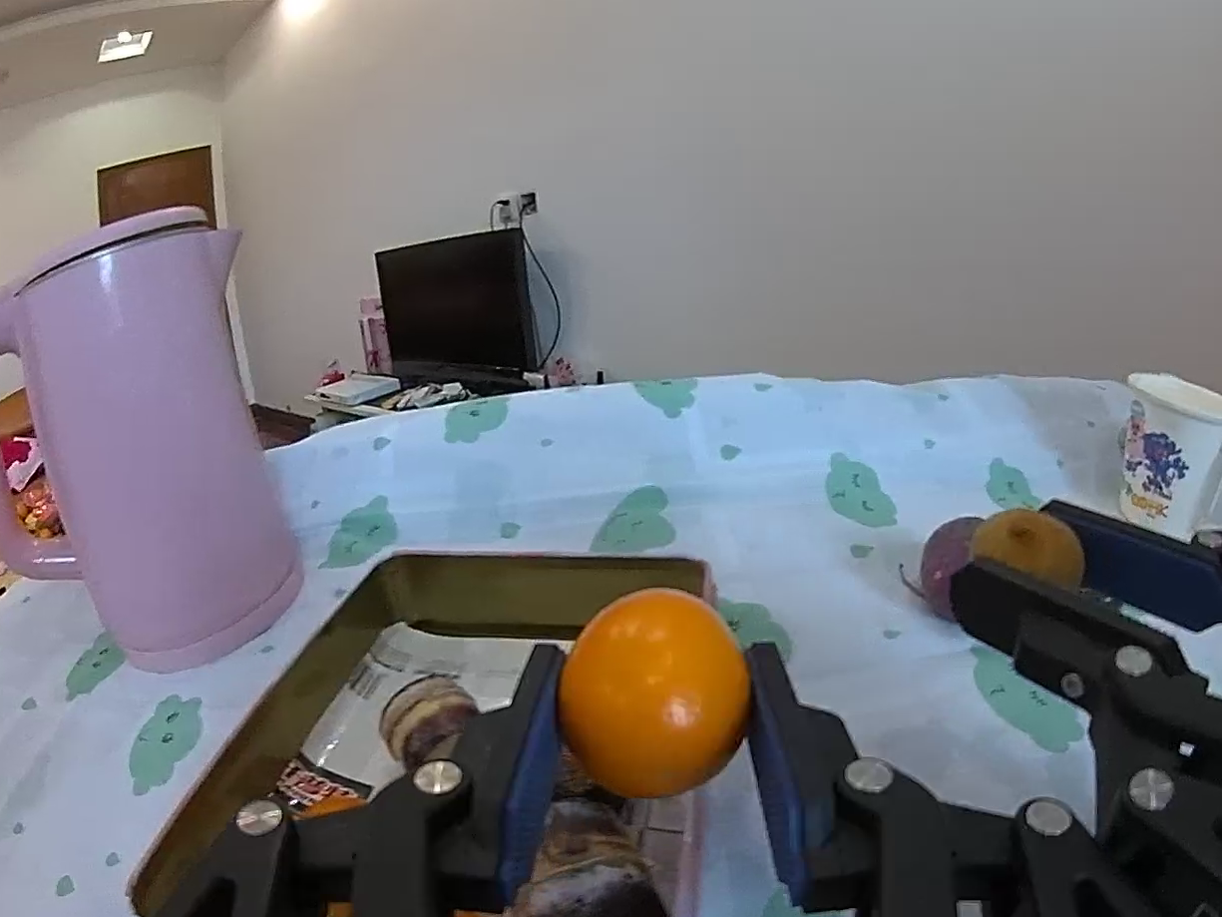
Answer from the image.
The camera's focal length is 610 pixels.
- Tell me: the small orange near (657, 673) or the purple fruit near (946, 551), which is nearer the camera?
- the small orange
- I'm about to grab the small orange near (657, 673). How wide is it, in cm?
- 3.4cm
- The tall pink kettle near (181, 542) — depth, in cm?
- 23.5cm
